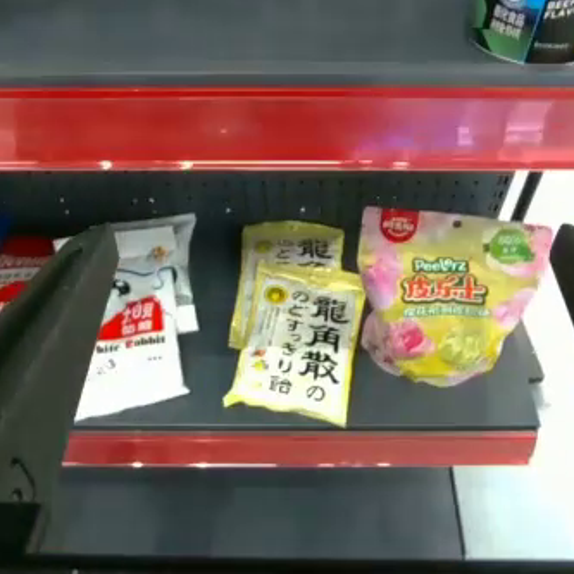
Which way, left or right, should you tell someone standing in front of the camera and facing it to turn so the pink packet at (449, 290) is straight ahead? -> Left.
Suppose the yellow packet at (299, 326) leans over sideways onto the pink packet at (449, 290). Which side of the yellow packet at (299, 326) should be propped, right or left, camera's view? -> Right.
